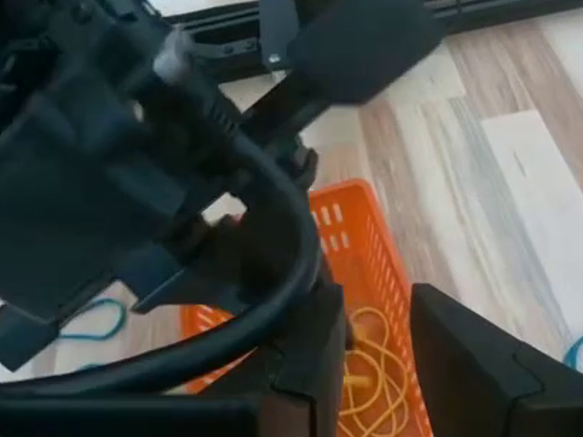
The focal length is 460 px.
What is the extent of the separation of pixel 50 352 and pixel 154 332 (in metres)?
0.071

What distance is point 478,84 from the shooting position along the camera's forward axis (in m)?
0.357

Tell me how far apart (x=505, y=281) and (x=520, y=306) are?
0.058 ft

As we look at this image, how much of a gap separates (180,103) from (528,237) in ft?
0.780

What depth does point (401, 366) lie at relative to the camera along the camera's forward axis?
0.807 feet

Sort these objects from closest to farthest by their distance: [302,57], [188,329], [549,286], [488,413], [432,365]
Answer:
[488,413] < [432,365] < [302,57] < [188,329] < [549,286]

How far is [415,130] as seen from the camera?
1.133ft

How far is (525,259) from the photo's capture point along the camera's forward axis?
0.269m

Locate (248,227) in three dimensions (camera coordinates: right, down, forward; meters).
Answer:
(-0.013, 0.003, 0.150)

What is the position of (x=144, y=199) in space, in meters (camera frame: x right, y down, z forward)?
(-0.032, -0.004, 0.105)

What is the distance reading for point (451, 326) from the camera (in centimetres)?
7.9

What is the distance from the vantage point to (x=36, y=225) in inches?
4.06

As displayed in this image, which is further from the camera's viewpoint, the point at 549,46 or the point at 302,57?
the point at 549,46

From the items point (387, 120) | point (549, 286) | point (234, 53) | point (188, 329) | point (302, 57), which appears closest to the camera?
point (302, 57)

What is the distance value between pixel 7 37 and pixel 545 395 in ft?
0.511

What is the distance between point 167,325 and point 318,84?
0.719ft

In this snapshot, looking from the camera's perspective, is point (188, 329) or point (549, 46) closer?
point (188, 329)

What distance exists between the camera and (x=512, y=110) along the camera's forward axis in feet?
1.099

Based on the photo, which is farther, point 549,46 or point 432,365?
point 549,46

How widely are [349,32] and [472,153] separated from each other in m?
0.228

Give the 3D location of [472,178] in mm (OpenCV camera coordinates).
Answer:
(126, -28, 310)

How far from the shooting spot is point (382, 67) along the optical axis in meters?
0.126

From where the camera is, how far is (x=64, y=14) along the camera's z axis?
0.133 metres
